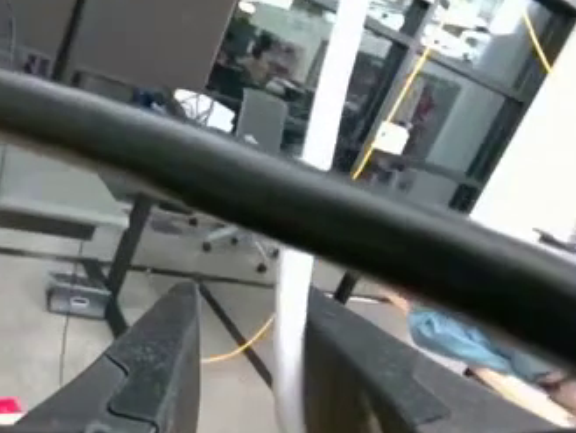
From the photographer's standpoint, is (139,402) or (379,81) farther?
(379,81)

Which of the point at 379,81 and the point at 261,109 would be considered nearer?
the point at 261,109

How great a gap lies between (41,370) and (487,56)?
4353 millimetres

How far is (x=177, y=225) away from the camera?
379.7 cm

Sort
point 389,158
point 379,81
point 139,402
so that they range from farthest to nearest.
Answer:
point 389,158, point 379,81, point 139,402

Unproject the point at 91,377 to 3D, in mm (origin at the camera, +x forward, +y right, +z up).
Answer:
(64, -23, -19)

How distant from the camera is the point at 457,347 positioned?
1.585 metres

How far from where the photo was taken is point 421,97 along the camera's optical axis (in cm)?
491.6

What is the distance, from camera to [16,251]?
100.54 inches

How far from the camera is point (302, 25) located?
3.897 metres

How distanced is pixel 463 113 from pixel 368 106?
48.34 inches

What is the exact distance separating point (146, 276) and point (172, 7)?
4.962 feet

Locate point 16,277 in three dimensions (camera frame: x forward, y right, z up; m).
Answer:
(2.372, -1.213, -0.276)

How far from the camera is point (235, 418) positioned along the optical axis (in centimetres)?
218.8

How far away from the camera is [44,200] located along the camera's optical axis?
80.5 centimetres

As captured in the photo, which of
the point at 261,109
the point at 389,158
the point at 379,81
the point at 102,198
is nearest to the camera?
the point at 102,198

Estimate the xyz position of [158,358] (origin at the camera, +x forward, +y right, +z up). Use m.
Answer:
(0.071, -0.017, -0.018)

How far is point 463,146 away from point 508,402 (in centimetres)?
558.4

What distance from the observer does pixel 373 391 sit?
2.73 inches

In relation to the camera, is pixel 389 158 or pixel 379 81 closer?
pixel 379 81

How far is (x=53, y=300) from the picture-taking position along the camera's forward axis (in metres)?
2.290

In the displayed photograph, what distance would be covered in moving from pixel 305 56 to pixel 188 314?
4.098 m

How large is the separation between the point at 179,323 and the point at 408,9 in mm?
4449
